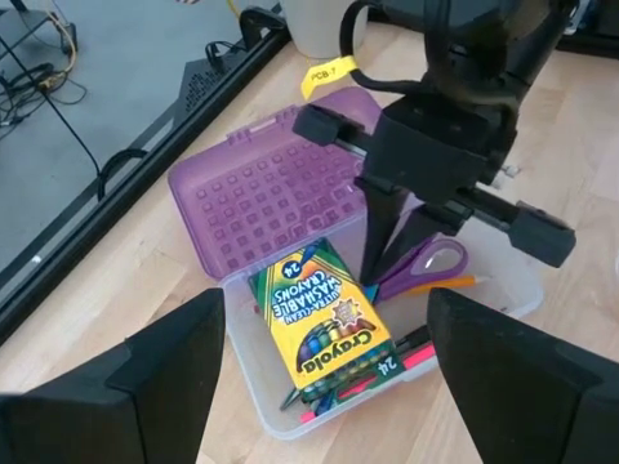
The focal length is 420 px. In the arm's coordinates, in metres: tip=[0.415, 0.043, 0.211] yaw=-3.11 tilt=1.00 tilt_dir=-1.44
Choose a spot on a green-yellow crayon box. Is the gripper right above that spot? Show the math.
Green-yellow crayon box: pixel (319, 316)
Going straight down, the gripper lands at: (355, 453)
Offset right in the image ≈ -0.017 m
Offset up in the image ≈ 0.082 m
Image right, in the arm's axes = (cos(yaw), sin(yaw)) = (cos(-3.11), sin(-3.11)) = (-1.000, -0.032)
Image up, in the arm's axes = (-sin(yaw), cos(yaw)) = (0.032, -1.000)
Move = offset right × image right + offset up × image up = -0.017 × (-1.000, -0.032) + 0.082 × (0.032, -1.000) = (0.020, -0.081) m
Target = tip + move = (0.415, 0.043) + (0.020, -0.081) = (0.435, -0.038) m
Length of the move = √(0.020² + (-0.081)²) = 0.083 m
Lined up (within 0.02 m)? 0.083 ≥ 0.02, so no
